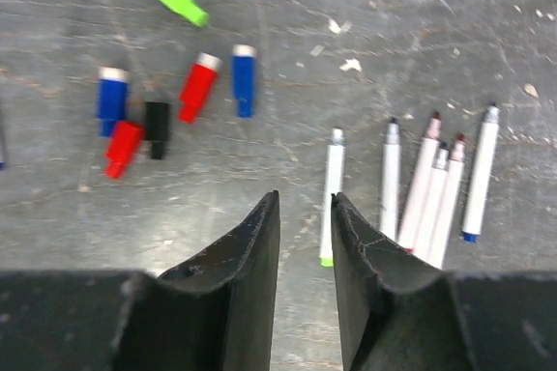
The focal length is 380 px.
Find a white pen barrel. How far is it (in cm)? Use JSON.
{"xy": [482, 170], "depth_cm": 22.5}
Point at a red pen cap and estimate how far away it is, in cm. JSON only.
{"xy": [200, 79], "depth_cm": 21.3}
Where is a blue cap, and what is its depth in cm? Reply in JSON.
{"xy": [469, 238], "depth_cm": 22.4}
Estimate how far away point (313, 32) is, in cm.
22.6
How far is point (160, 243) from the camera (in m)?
0.230
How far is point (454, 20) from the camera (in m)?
0.227
